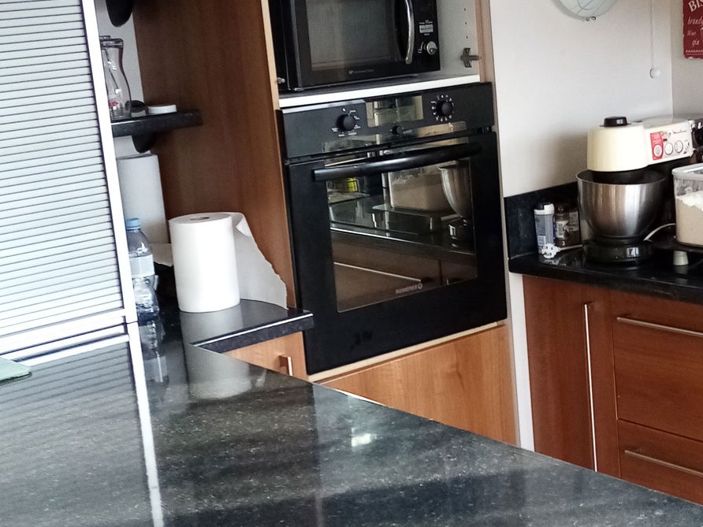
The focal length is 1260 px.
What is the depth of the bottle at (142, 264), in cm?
294.6
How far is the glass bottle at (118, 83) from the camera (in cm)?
294.0
